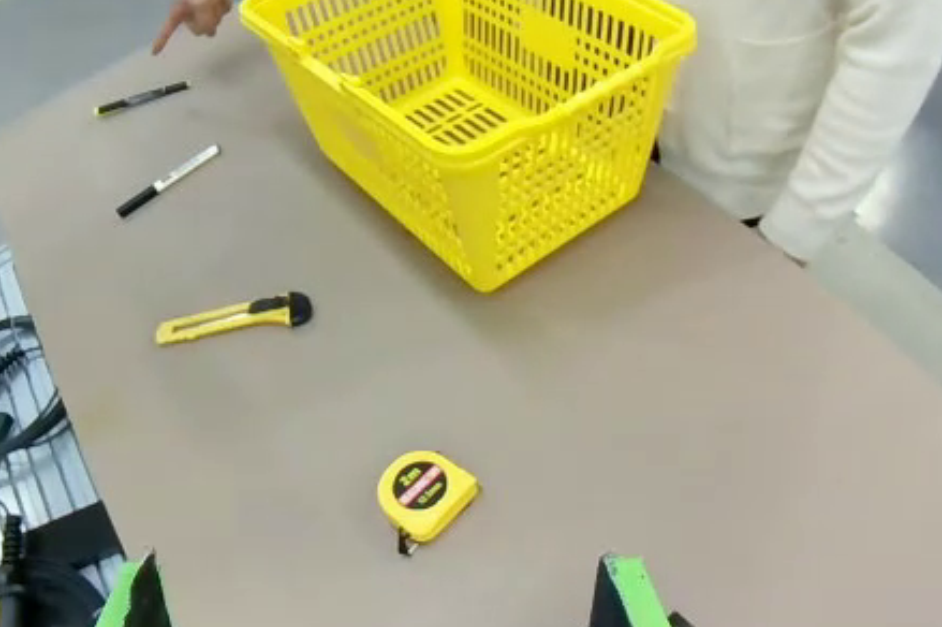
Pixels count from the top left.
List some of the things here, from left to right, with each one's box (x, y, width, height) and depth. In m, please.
1. yellow utility knife: [157, 292, 156, 54], 0.674 m
2. yellow tape measure: [378, 451, 103, 105], 0.531 m

